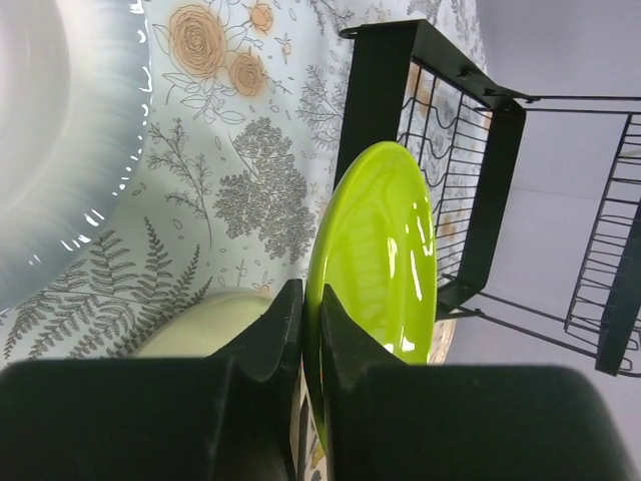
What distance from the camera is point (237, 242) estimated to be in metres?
0.292

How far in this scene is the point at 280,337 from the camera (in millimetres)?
92

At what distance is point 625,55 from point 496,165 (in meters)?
0.206

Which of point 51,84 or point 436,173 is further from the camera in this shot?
point 436,173

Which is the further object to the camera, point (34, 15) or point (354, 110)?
point (354, 110)

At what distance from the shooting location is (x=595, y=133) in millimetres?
658

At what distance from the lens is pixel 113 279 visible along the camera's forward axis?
0.224m

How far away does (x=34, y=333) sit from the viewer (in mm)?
198

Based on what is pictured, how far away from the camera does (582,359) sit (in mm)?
704

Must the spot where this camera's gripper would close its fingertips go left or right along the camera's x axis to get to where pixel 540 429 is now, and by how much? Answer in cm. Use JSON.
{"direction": "right", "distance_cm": 1.9}

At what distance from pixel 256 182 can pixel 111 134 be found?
131 mm

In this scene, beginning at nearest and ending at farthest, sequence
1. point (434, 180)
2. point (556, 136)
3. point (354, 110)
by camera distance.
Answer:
point (354, 110) < point (434, 180) < point (556, 136)

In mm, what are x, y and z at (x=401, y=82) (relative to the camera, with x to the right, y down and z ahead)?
(63, -116, 280)

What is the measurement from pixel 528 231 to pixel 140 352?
2.771 ft

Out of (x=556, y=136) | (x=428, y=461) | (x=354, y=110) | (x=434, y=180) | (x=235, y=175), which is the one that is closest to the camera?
(x=428, y=461)

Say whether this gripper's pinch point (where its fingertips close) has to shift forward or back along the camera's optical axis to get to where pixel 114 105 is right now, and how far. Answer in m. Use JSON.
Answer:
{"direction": "forward", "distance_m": 0.019}

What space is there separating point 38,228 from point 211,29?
153mm

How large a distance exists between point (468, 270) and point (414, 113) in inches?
13.37

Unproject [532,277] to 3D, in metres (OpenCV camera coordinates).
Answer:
(0.455, 0.068, 0.807)

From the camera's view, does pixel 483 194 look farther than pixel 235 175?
Yes

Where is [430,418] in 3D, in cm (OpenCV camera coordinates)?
(0.9, 1.4, 3.1)

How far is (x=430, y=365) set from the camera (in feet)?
0.110

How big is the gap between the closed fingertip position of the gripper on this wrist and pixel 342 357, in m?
0.071

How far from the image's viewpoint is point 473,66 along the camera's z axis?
0.377 metres

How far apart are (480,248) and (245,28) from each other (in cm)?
52.2

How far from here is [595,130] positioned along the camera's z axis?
0.654 meters

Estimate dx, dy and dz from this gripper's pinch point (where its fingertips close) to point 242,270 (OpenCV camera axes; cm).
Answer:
(-5.2, 0.2, 15.3)
